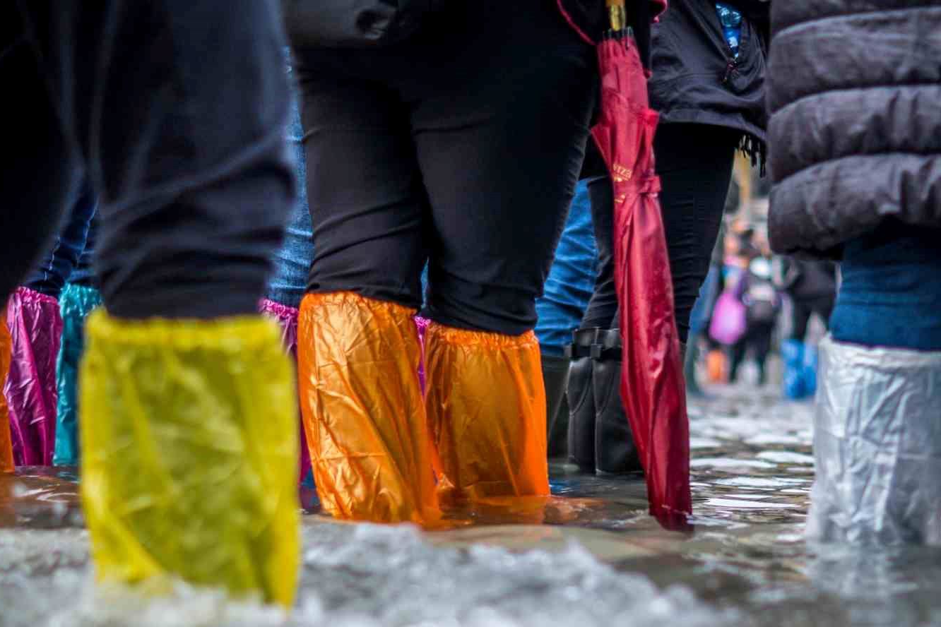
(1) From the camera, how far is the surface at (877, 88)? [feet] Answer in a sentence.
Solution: From where the picture was taken, the surface at (877, 88) is about 9.5 feet away.
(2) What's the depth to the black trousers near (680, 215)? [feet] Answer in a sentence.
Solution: The estimated depth of the black trousers near (680, 215) from the camera is 13.9 feet.
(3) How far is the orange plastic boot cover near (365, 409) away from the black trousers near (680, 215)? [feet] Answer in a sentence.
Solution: The direct distance between the orange plastic boot cover near (365, 409) and the black trousers near (680, 215) works out to 4.0 feet.
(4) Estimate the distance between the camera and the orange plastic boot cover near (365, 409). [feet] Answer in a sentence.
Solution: The estimated depth of the orange plastic boot cover near (365, 409) from the camera is 10.5 feet.
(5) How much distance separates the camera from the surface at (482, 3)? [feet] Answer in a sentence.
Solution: The camera sees the surface at (482, 3) at a depth of 10.5 feet.
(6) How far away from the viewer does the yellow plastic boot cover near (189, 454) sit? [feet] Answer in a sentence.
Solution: From the viewpoint of this photo, the yellow plastic boot cover near (189, 454) is 7.8 feet away.
